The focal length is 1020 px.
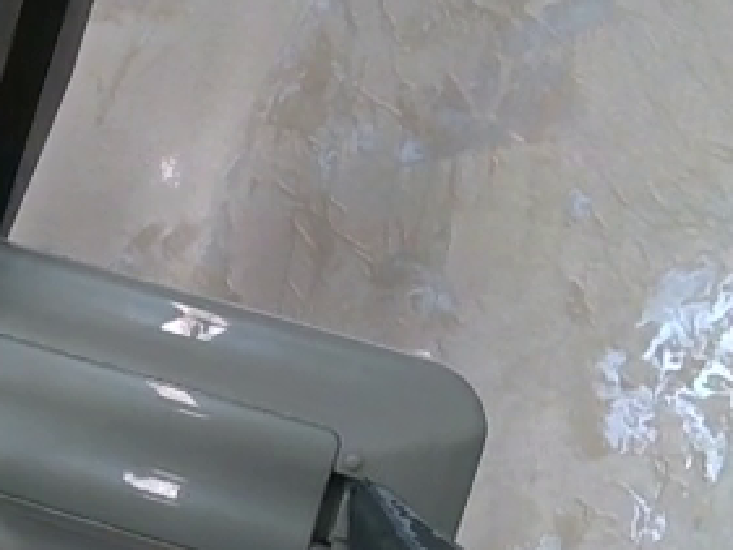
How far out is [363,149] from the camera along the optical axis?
13.17 inches

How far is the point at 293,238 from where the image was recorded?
327 millimetres

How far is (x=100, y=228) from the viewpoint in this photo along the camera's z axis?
342mm

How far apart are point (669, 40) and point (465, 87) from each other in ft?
0.200

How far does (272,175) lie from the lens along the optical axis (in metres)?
0.337

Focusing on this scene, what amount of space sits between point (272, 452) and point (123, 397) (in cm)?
2.3

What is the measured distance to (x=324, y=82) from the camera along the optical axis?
347 millimetres

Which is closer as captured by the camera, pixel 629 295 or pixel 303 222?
pixel 629 295

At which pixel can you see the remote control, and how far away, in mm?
(400, 426), 152 mm

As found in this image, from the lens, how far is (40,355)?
0.147 metres

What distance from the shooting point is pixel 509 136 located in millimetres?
327

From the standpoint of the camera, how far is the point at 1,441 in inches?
5.75

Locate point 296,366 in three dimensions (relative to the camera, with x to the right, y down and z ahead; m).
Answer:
(-0.011, 0.014, 0.152)

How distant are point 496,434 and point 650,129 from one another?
0.337ft

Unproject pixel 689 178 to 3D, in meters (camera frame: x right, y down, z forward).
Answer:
(0.091, -0.027, 0.311)

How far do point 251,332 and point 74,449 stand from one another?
0.032m

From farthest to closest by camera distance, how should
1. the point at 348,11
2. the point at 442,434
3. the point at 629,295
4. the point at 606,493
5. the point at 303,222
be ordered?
the point at 348,11 > the point at 303,222 > the point at 629,295 > the point at 606,493 > the point at 442,434

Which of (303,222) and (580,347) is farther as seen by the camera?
(303,222)

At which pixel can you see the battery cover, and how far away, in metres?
(142,465), 0.147 metres
